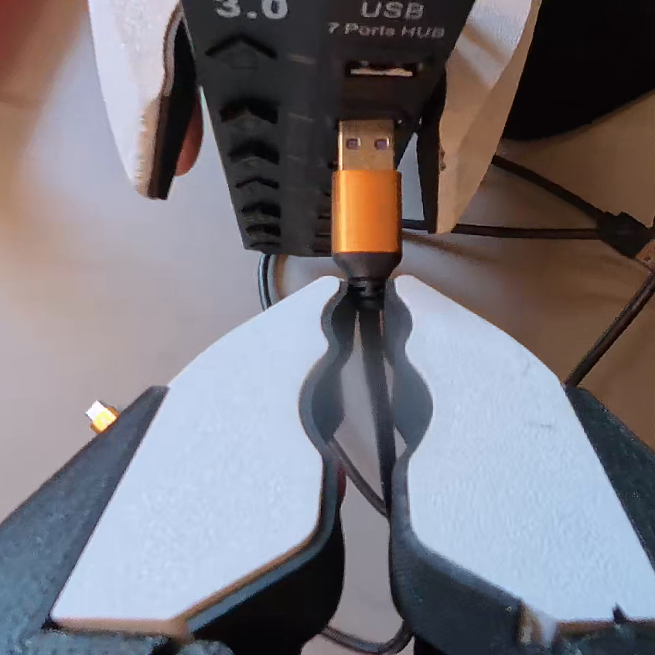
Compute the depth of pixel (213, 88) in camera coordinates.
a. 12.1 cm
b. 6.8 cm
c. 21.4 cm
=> a.
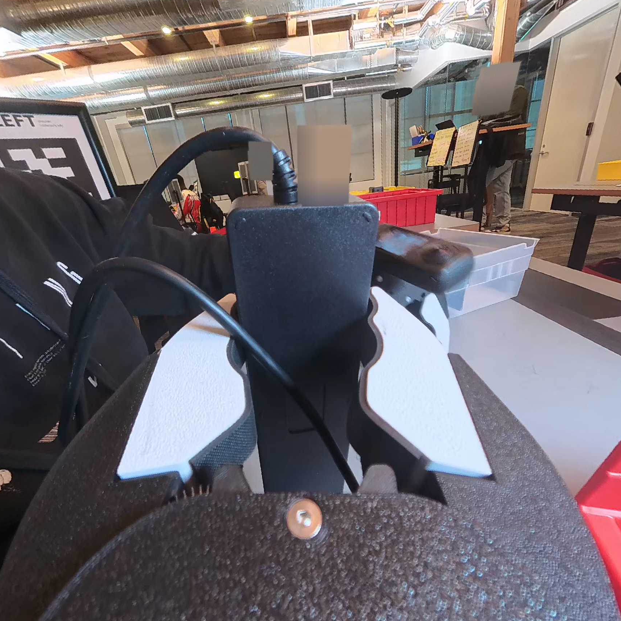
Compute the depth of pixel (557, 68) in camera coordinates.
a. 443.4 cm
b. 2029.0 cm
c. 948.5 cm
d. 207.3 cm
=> a.
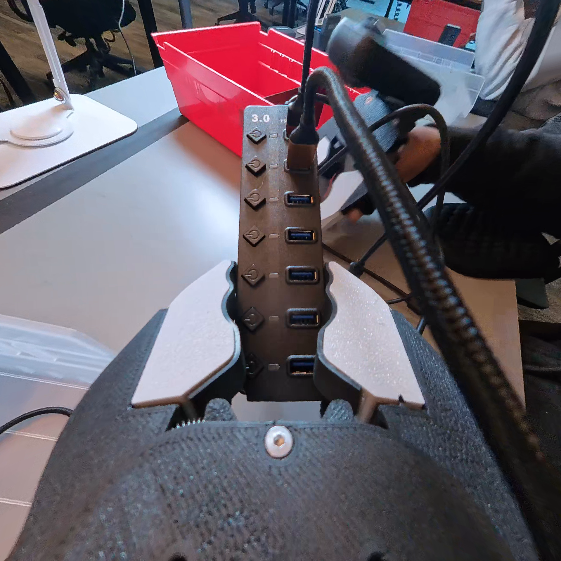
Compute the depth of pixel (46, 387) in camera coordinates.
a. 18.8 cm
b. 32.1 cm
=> a.
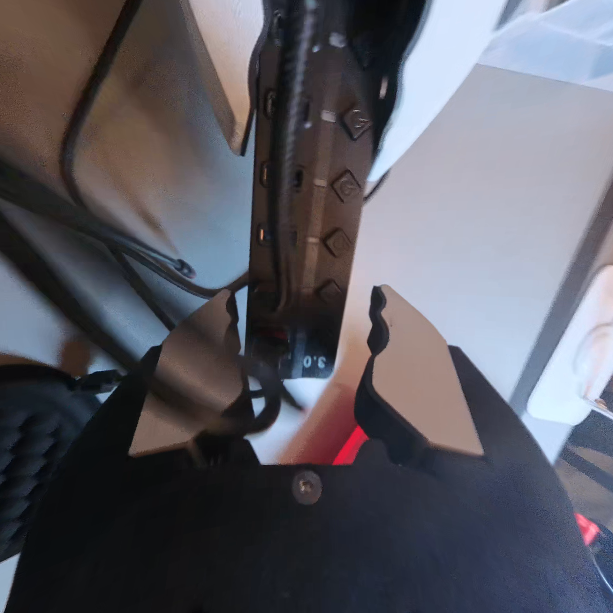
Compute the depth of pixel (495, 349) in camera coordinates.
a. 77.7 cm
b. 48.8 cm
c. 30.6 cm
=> c.
